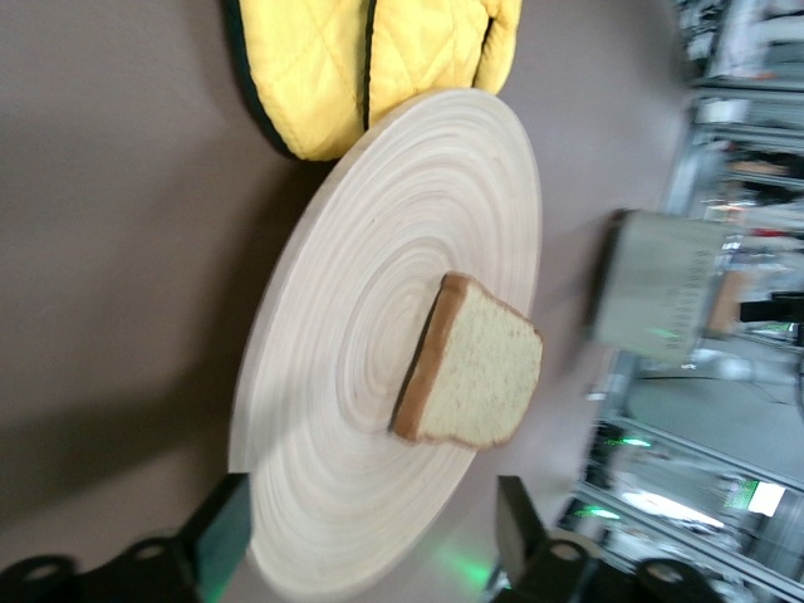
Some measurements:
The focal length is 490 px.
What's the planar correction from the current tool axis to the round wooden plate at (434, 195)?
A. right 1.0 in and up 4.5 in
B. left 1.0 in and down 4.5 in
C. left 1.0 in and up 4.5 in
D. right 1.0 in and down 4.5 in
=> A
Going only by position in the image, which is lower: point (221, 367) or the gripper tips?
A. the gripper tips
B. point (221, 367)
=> A
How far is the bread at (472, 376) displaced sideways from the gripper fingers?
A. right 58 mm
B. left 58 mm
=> A
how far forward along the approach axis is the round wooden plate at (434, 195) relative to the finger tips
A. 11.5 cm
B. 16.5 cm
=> A
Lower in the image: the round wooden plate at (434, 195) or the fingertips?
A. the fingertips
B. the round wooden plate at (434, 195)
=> A
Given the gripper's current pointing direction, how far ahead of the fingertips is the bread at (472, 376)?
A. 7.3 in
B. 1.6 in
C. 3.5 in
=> A
